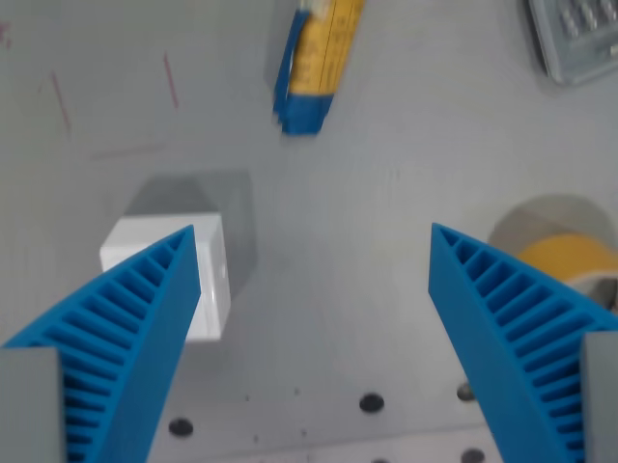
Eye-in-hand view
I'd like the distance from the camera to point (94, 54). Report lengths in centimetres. about 33.2 cm
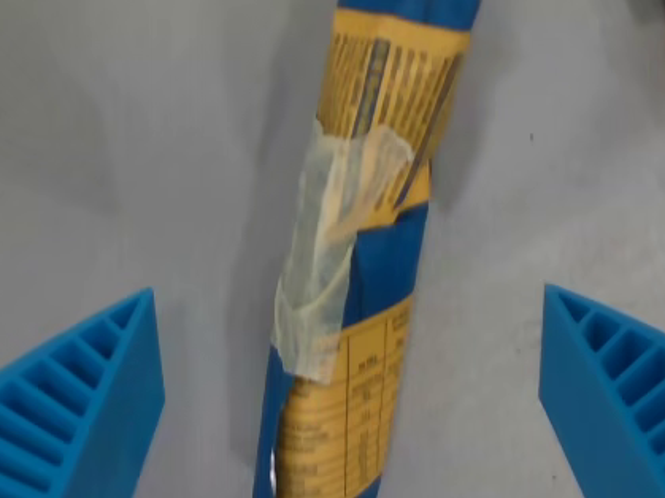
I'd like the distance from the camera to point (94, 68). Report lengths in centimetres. about 23.0 cm
